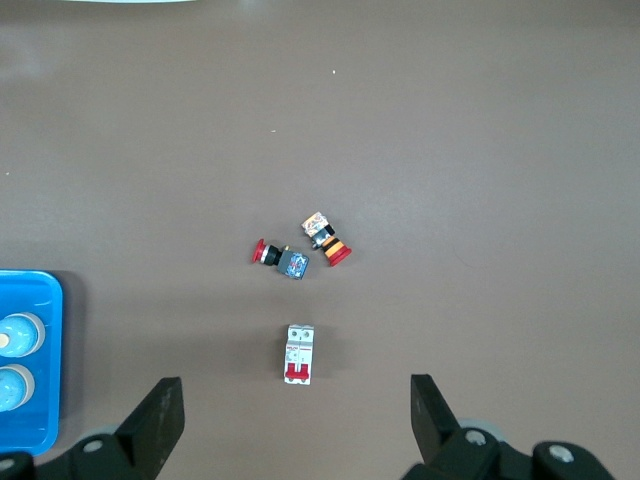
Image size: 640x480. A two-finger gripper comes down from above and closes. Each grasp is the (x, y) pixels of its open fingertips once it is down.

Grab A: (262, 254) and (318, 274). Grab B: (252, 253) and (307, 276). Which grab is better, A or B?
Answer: B

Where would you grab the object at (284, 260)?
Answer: [[274, 275], [290, 239]]

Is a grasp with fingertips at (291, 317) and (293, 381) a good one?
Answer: Yes

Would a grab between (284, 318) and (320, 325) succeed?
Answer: No

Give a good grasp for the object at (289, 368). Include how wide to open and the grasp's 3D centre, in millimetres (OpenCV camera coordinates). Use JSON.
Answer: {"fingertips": [[280, 348], [319, 351]], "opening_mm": 55, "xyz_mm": [-31, 151, 540]}

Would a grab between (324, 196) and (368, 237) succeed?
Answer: No

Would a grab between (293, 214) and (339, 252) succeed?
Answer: No

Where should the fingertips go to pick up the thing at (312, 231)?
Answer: [[310, 251], [340, 227]]

